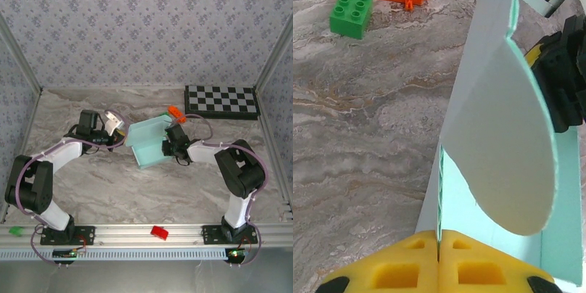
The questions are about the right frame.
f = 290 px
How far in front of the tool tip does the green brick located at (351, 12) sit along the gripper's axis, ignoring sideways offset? Approx. 9.1 inches.
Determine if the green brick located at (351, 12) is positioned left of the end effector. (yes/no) Yes
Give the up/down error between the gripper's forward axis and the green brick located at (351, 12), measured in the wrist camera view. 2.6 inches up.
